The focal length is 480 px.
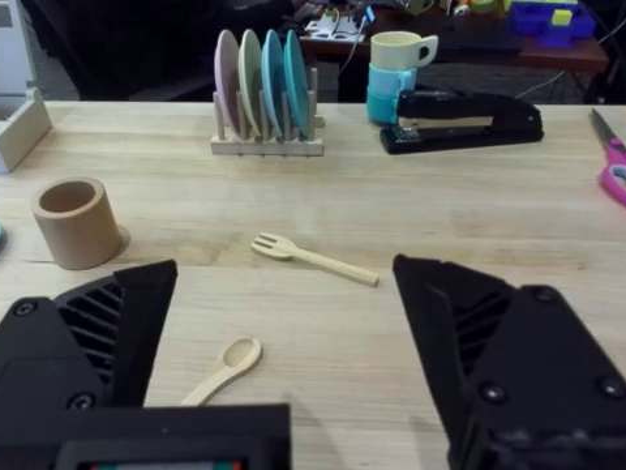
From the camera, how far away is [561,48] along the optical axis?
110.3 cm

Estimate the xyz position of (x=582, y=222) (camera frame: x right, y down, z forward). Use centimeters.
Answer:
(24.9, -1.2, 46.0)

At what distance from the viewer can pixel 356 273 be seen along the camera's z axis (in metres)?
0.395

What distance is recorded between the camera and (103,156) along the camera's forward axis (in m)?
0.532

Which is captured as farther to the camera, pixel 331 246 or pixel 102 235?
pixel 331 246

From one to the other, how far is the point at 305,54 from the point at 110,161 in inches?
29.10

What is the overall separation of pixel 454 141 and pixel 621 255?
20.3cm

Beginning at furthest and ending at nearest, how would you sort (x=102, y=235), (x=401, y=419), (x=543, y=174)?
(x=543, y=174) > (x=102, y=235) > (x=401, y=419)

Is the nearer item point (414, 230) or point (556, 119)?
point (414, 230)

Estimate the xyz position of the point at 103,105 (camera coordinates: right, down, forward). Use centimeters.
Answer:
(-28.5, -17.7, 63.0)

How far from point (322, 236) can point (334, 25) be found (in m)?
0.894

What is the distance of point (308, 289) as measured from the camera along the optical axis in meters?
0.386

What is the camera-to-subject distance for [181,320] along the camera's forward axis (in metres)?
0.358

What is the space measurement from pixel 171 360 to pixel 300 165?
26.8 centimetres

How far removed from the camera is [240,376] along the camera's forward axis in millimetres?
324

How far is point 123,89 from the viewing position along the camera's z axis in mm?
1119

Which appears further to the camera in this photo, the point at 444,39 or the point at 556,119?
the point at 444,39

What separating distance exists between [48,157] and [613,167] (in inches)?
23.95

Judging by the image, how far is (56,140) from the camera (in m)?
0.559

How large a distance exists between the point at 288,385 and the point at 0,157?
0.404 m

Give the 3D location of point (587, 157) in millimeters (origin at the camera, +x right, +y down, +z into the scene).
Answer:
(304, -87, 550)

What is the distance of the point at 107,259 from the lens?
0.401 m

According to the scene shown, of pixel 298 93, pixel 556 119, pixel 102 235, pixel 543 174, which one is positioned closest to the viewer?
pixel 102 235
